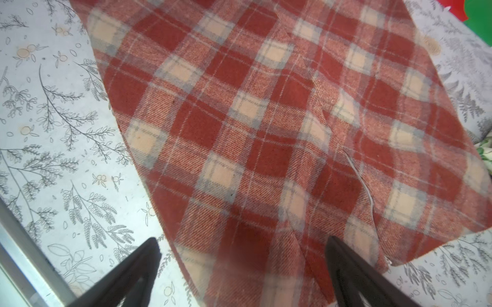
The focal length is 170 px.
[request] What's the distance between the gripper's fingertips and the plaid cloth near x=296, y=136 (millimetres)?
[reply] About 148mm.
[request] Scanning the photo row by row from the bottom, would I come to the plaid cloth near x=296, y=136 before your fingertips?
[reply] No.
